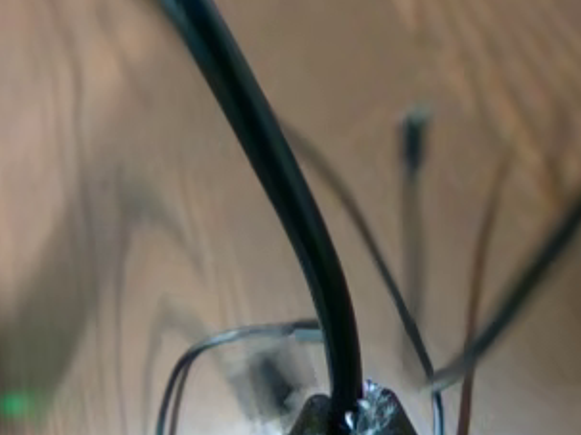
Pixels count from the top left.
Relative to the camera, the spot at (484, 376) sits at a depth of 28.0 cm.
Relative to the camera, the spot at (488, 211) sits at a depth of 30.9 cm.
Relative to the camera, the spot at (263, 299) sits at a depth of 35.5 cm.
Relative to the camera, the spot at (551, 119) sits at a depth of 31.1 cm.
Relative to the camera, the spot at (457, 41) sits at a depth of 35.7 cm.
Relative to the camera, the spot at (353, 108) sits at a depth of 37.4 cm.
